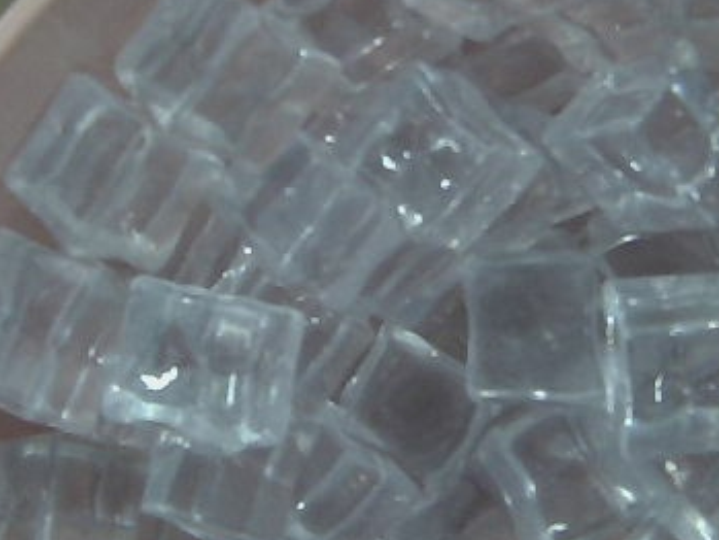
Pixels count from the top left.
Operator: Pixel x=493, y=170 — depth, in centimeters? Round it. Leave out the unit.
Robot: 16
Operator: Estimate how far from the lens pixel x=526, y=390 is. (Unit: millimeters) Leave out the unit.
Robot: 163
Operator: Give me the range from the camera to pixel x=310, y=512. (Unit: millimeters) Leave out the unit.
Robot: 173
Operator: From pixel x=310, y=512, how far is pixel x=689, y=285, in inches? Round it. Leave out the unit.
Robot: 3
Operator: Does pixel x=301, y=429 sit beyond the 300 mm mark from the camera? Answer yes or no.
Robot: No
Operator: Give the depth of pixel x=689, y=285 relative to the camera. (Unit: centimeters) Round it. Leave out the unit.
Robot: 16
